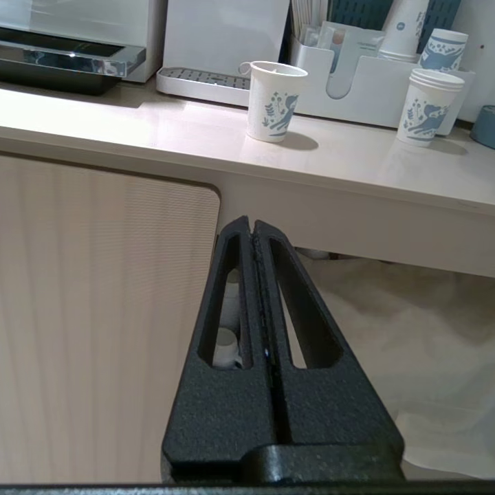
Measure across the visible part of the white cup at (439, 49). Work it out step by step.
Physical size ≈ 5.5 cm
Opposite edges: (425, 45), (461, 55)
Size in the image = √((461 − 425)² + (55 − 45)²) = 37 px
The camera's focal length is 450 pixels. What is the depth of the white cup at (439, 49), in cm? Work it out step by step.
Distance = focal length × physical size ÷ size in the image = 450 × 5.5 ÷ 37 = 66.9 cm
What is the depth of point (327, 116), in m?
0.724
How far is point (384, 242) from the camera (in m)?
0.573
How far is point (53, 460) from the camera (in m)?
0.881
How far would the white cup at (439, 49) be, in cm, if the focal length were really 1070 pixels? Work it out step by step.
Distance = focal length × physical size ÷ size in the image = 1070 × 5.5 ÷ 37 = 159.1 cm
